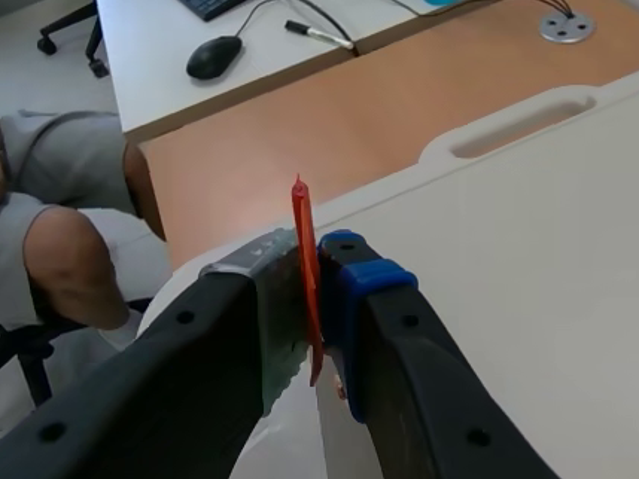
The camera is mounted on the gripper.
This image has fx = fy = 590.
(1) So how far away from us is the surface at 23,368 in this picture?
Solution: about 133.9cm
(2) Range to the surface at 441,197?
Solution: about 34.1cm
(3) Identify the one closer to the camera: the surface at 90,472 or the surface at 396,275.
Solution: the surface at 90,472
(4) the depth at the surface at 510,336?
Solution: about 27.9cm
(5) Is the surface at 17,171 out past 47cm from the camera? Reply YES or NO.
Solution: YES
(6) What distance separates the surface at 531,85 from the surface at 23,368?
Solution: about 121.1cm
